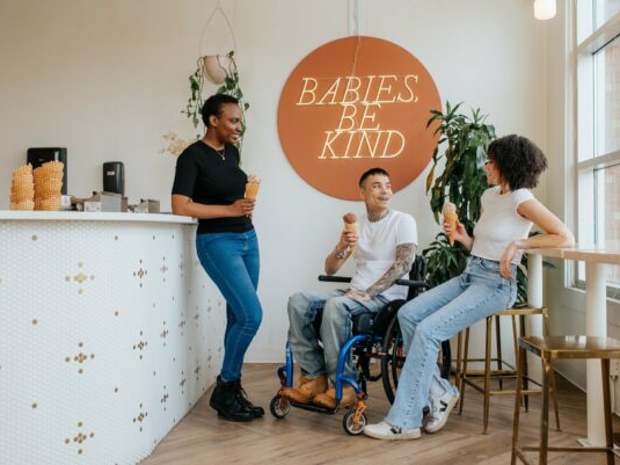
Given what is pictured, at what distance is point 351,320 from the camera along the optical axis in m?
3.17

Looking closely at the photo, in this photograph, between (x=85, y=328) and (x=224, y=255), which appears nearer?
(x=85, y=328)

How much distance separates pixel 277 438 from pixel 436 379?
80cm

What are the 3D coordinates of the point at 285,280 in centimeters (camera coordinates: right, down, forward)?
(-17, 34, 475)

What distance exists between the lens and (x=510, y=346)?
451cm

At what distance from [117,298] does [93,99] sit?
2.75 meters

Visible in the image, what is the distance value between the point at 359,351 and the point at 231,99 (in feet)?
4.62

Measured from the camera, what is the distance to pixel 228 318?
3.51 m

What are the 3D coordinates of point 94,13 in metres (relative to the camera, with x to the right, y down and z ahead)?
(-1.59, -1.61, 4.87)

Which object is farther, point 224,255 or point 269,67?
point 269,67

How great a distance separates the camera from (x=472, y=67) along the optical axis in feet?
15.3

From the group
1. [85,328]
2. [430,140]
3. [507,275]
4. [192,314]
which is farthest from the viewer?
[430,140]

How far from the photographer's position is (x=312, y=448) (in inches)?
113

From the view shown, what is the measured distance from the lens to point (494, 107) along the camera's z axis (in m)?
4.63

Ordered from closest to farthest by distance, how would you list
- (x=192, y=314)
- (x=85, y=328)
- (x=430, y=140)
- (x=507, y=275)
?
(x=85, y=328) → (x=507, y=275) → (x=192, y=314) → (x=430, y=140)

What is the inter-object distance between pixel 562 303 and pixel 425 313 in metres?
1.52

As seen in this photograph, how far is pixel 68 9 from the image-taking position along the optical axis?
16.0 feet

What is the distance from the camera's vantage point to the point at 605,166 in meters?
3.68

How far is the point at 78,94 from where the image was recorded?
4.86 metres

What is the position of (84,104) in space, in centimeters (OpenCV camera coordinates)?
(-166, -94, 486)

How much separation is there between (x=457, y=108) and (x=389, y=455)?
93.1 inches

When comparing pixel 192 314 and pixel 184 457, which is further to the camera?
pixel 192 314

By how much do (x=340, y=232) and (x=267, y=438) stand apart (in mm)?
1982
